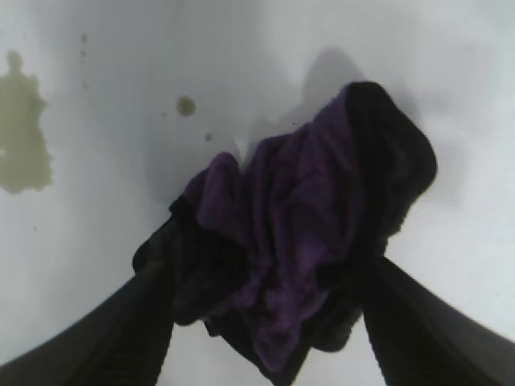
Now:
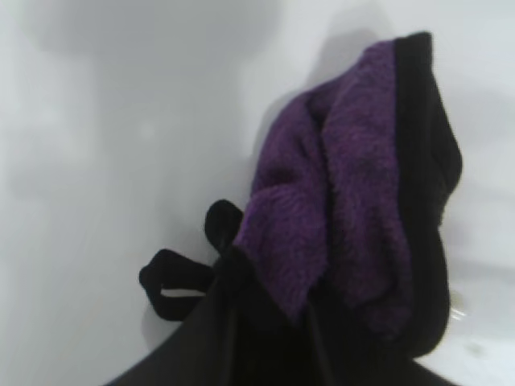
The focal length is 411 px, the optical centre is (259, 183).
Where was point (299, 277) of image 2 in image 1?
on the gripper
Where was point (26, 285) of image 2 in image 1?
out of view
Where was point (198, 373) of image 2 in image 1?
on the gripper
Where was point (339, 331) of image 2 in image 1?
on the gripper
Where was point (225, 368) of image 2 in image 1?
on the gripper
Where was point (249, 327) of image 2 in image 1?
on the gripper
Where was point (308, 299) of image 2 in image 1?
on the gripper
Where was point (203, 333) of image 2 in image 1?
on the gripper
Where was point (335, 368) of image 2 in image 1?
on the gripper
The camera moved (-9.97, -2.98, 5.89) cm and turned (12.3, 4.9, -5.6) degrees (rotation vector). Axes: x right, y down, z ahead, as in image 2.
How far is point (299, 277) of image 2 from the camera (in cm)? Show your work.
Same point in image 1: it moves with the camera, so can't triangulate
Depth ≈ 10.2 cm
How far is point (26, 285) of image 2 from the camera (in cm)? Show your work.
Same point in image 1: out of view, so can't triangulate
Depth ≈ 16.3 cm
